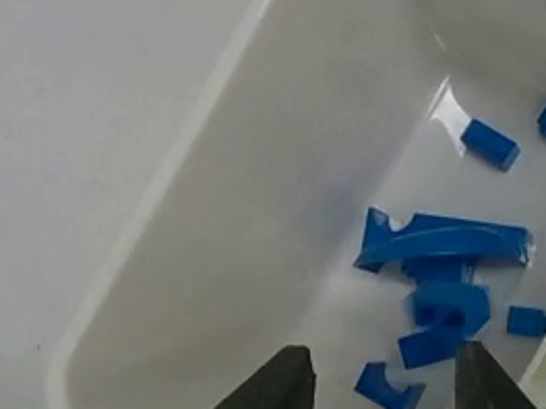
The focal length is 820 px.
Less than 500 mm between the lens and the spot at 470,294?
Yes
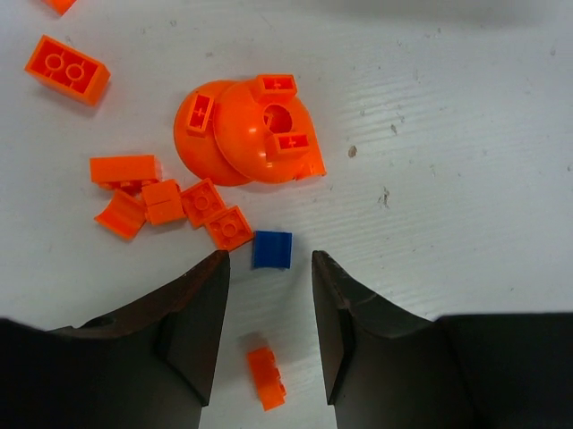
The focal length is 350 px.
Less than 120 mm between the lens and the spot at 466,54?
No
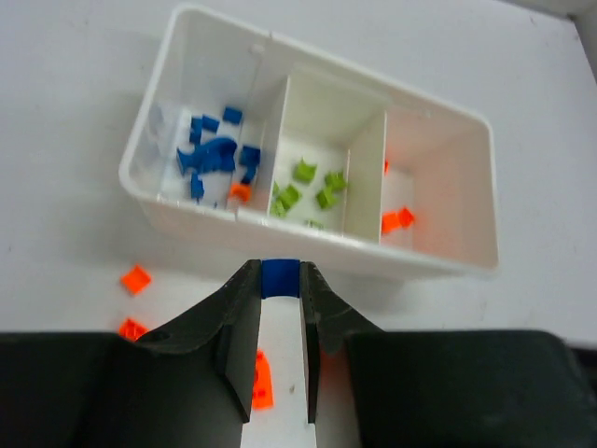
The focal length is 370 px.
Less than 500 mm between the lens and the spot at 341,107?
Yes
